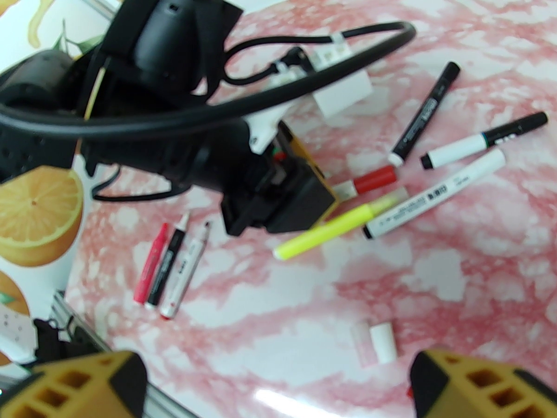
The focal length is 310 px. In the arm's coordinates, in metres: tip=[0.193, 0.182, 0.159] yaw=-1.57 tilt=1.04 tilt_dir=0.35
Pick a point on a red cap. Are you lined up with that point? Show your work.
Red cap: at (384, 175)
Spot straight below the gripper: (384, 365)
Gap right in the image ≈ 0.023 m
Gap up in the image ≈ 0.155 m
Image right, in the arm's axes = (cos(yaw), sin(yaw)) = (cos(-1.57), sin(-1.57)) = (0.001, -1.000)
Image up, in the arm's axes = (-sin(yaw), cos(yaw)) = (1.000, 0.001)
Move = gap right × image right + gap up × image up = 0.023 × (0.001, -1.000) + 0.155 × (1.000, 0.001) = (0.155, -0.023) m
New position = tip + move = (0.193, 0.182) + (0.155, -0.023) = (0.348, 0.159) m
Distance to move = √(0.155² + (-0.023)²) = 0.157 m
Lined up (within 0.02 m)? 0.157 ≥ 0.02, so no
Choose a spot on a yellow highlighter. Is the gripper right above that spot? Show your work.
Yellow highlighter: at (364, 213)
Spot straight below the gripper: (384, 365)
Gap right in the image ≈ -0.002 m
Gap up in the image ≈ 0.126 m
Image right, in the arm's axes = (cos(yaw), sin(yaw)) = (cos(-1.57), sin(-1.57)) = (0.001, -1.000)
Image up, in the arm's axes = (-sin(yaw), cos(yaw)) = (1.000, 0.001)
Move = gap right × image right + gap up × image up = -0.002 × (0.001, -1.000) + 0.126 × (1.000, 0.001) = (0.126, 0.002) m
New position = tip + move = (0.193, 0.182) + (0.126, 0.002) = (0.319, 0.184) m
Distance to move = √(0.126² + 0.002²) = 0.126 m
Lined up (within 0.02 m)? 0.126 ≥ 0.02, so no
